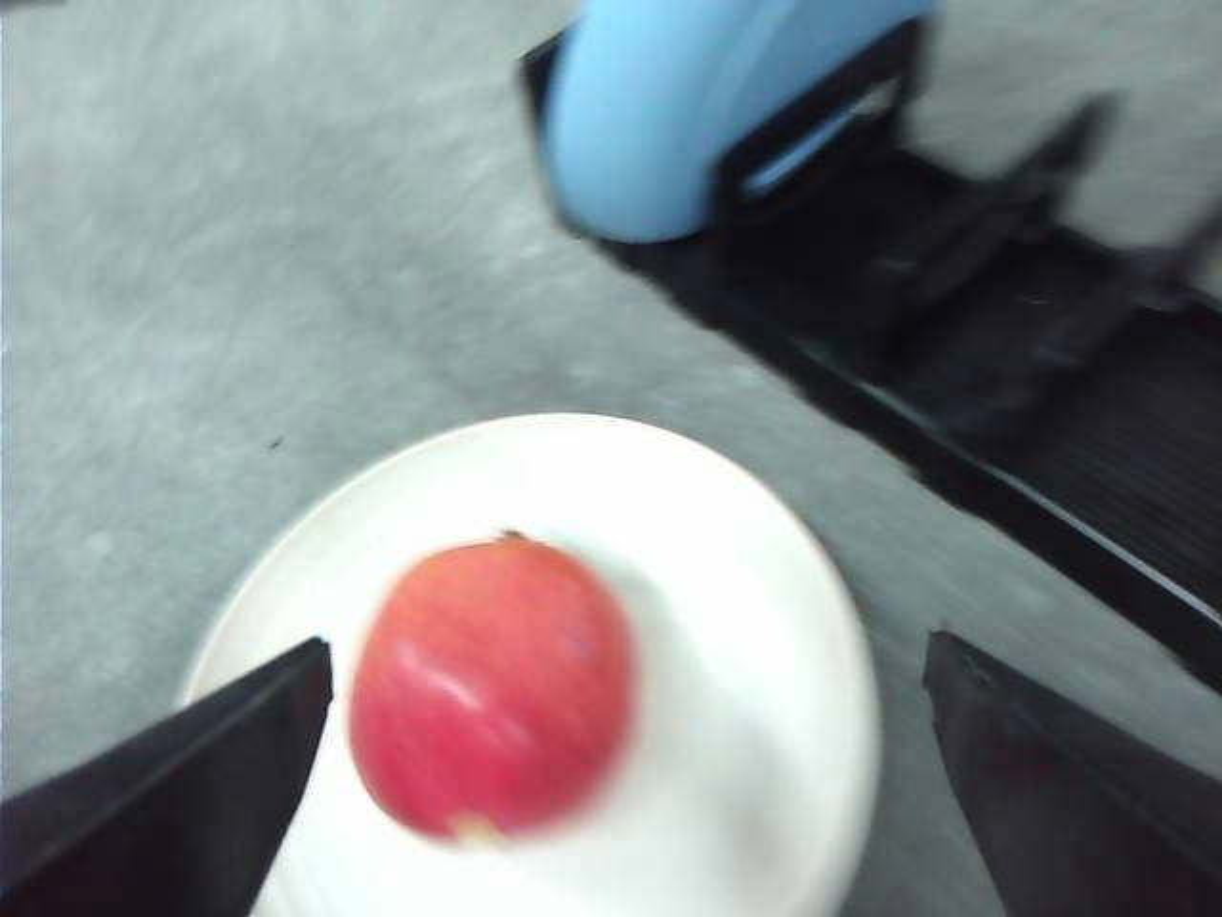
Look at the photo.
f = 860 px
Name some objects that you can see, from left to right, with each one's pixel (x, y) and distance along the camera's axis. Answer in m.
red apple: [493, 690]; 0.201 m
white plate: [745, 786]; 0.248 m
black dish rack: [1062, 388]; 0.287 m

